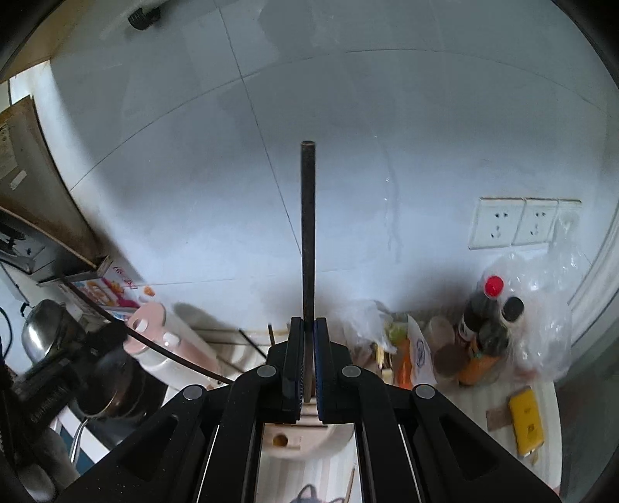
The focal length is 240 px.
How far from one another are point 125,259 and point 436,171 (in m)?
0.582

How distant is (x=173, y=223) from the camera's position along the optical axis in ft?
1.081

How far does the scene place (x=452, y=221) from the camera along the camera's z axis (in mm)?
277

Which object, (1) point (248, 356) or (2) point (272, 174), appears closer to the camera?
(2) point (272, 174)

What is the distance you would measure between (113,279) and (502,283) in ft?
2.769

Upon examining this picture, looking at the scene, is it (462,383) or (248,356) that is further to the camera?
(248,356)

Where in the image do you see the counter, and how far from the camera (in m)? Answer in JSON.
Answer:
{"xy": [474, 401], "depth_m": 0.332}

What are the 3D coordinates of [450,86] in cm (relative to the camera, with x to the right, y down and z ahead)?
(14.2, -17.9, 16.1)

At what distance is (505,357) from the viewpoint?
0.293 m

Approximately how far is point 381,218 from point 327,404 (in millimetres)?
261

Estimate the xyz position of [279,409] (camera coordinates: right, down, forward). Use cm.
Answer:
(-0.9, 4.4, 6.2)

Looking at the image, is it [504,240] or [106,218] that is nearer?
[504,240]

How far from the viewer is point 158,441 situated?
4.2 centimetres

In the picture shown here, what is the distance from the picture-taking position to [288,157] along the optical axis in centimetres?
24.8

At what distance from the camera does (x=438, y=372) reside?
0.321 meters

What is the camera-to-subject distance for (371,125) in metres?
0.210

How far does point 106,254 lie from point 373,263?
0.562 metres

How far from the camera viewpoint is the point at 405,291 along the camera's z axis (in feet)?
1.255
